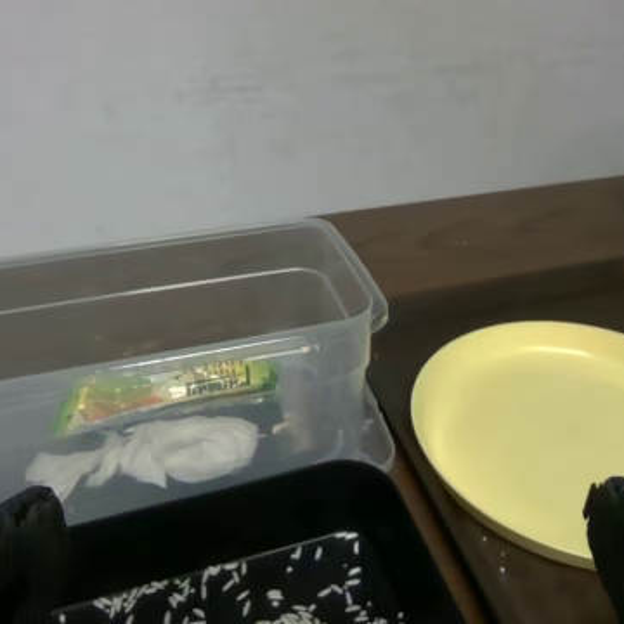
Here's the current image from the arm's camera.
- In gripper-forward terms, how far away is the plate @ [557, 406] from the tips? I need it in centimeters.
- Approx. 21.2 centimeters.
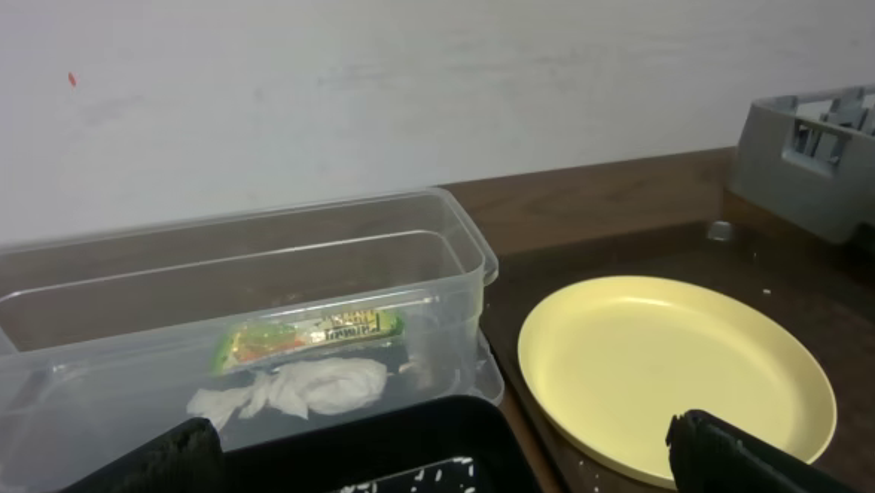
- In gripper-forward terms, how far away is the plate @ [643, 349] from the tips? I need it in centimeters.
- Approx. 21.2 centimeters.
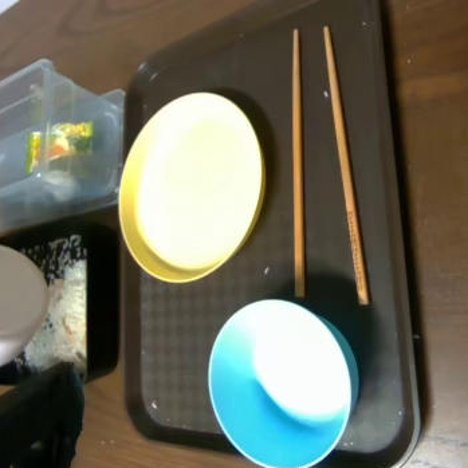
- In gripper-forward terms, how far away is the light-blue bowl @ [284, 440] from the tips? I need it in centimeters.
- Approx. 16.6 centimeters.
